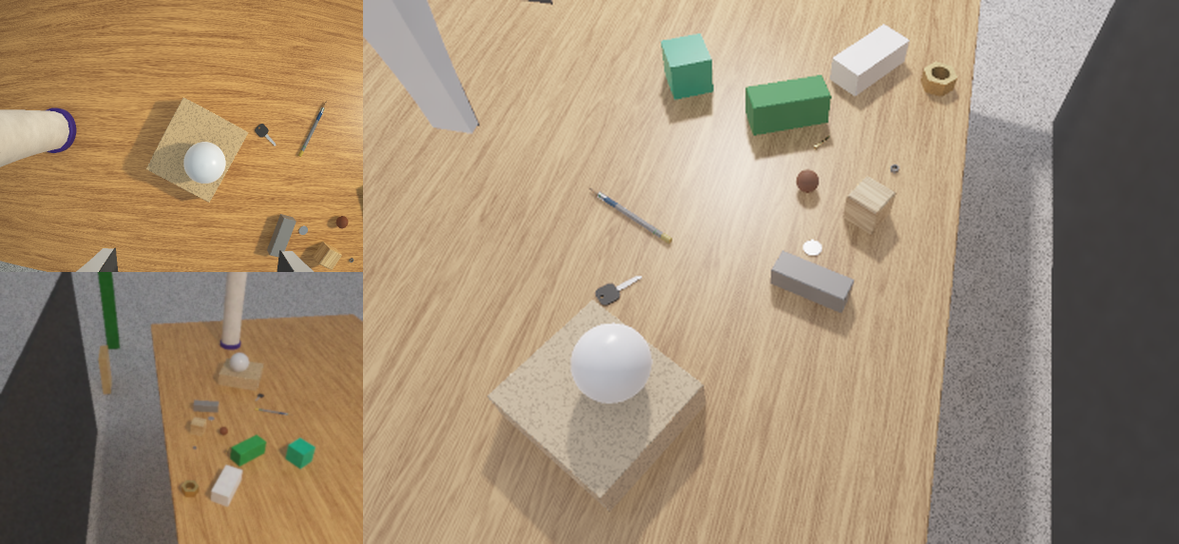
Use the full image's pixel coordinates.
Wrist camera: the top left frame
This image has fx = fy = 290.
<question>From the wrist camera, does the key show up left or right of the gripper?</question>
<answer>right</answer>
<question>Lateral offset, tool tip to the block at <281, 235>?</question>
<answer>right by 6.3 inches</answer>
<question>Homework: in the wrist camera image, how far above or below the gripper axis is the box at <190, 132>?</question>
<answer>up by 2.3 inches</answer>
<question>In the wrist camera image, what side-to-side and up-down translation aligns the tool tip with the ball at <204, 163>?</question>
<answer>right by 0.3 inches / up by 0.6 inches</answer>
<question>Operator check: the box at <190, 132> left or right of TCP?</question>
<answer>left</answer>
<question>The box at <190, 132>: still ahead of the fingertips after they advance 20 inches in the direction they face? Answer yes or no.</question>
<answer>no</answer>
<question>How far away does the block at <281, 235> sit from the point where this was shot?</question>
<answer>20.6 inches</answer>
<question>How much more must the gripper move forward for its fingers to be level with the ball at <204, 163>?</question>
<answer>11.4 inches</answer>
